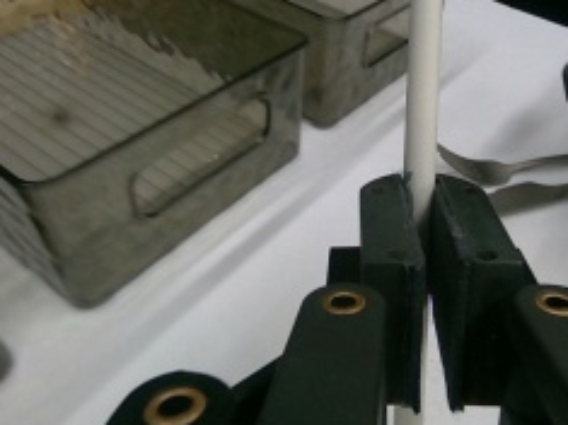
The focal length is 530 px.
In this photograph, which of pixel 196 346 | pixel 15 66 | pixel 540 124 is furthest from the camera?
pixel 15 66

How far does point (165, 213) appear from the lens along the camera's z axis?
0.828 ft

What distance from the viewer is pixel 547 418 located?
64 millimetres

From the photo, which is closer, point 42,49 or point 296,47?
point 296,47

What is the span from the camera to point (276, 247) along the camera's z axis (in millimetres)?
275

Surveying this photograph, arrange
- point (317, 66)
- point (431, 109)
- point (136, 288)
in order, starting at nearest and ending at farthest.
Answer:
point (431, 109) → point (136, 288) → point (317, 66)

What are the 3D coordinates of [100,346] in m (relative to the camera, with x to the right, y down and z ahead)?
(-0.076, 0.056, 0.239)

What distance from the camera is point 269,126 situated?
0.283 metres

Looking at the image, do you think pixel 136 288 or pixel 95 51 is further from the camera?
pixel 95 51

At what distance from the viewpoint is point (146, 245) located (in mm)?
252

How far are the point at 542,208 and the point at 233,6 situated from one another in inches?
8.42

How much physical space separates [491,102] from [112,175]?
0.903ft

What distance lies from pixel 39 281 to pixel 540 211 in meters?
0.265

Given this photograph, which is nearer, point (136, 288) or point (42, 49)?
point (136, 288)

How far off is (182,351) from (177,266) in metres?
0.046

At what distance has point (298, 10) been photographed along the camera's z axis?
294mm

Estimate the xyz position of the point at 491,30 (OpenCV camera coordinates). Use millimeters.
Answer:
(188, -166, 447)

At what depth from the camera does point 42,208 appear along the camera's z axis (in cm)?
20.3

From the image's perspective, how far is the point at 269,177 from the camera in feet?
1.020

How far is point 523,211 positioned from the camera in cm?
29.2

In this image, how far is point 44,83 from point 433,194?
1.093 feet

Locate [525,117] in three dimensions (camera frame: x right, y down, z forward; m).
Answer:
(0.175, -0.069, 0.356)

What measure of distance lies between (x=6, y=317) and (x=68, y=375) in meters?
0.043
